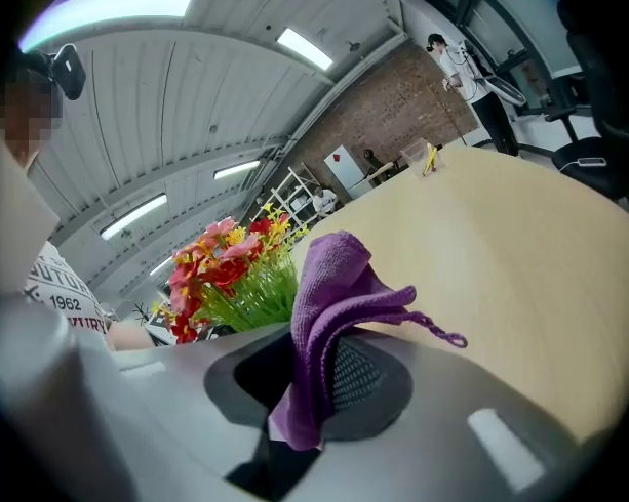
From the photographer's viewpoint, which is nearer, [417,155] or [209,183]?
[417,155]

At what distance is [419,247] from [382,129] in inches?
153.08

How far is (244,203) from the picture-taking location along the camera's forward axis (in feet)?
17.945

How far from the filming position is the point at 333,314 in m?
0.083

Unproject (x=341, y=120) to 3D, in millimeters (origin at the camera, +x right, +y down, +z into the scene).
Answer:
(650, -3105, 2999)

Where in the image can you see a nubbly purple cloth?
(331,296)

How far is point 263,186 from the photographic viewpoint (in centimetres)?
507.7

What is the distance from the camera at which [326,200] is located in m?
3.371

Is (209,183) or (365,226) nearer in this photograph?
(365,226)

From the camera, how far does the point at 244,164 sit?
303.4 centimetres

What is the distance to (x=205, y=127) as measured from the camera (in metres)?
1.745

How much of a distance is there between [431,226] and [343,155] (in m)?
3.376

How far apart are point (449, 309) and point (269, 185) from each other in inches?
230.89

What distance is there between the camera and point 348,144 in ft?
10.796

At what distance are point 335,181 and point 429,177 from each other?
4009 millimetres

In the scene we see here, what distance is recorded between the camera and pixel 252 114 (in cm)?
222.0

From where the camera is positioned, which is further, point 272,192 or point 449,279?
point 272,192

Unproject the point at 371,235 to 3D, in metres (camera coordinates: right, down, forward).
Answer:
(0.152, -0.042, 0.396)
